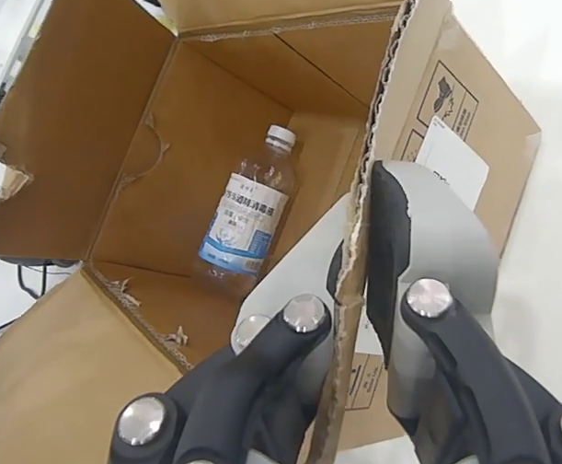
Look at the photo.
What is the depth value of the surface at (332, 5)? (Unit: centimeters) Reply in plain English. It's roughly 24.3 cm from the lens.
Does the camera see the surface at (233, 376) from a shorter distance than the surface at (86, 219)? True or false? True
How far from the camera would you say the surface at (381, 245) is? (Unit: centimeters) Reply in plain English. Roughly 10.3 cm.
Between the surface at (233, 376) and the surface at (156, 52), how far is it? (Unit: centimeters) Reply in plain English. I get 35.4 cm.
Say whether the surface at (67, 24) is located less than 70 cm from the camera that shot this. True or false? True
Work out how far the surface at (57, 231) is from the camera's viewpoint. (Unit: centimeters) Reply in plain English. The surface at (57, 231) sits about 36.6 cm away.
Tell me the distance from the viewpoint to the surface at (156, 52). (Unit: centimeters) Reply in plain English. I'd estimate 37.4 cm.
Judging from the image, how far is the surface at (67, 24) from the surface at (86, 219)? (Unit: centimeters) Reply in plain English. I'd say 14.4 cm.
